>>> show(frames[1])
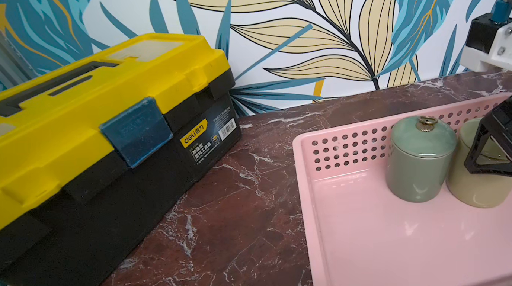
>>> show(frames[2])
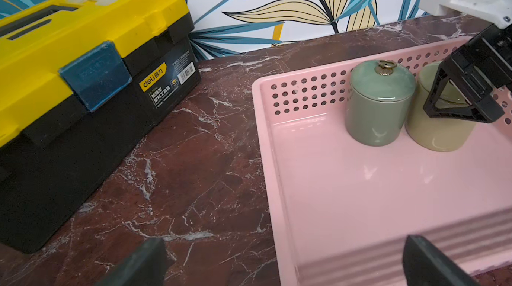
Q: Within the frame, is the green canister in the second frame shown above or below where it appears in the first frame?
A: Above.
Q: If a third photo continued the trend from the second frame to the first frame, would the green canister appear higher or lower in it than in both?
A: Lower.
